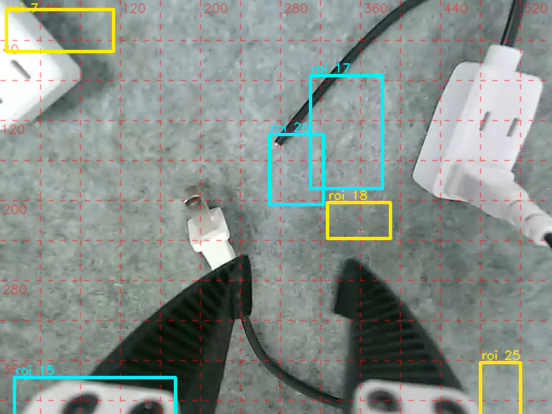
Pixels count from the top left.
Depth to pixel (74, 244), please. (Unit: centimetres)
15.7 cm
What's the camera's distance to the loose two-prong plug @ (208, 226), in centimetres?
14.4 cm
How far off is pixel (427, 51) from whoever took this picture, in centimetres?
14.8 cm
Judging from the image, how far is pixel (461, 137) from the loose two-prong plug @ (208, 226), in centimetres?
9.6 cm
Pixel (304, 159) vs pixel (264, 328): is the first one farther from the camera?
no
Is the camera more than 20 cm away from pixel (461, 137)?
no
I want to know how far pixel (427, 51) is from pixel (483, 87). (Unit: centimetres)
2.7 cm
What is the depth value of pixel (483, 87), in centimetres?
13.4 cm
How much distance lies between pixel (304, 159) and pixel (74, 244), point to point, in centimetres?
9.8 cm
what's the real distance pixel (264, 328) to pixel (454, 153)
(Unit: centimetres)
11.0 cm
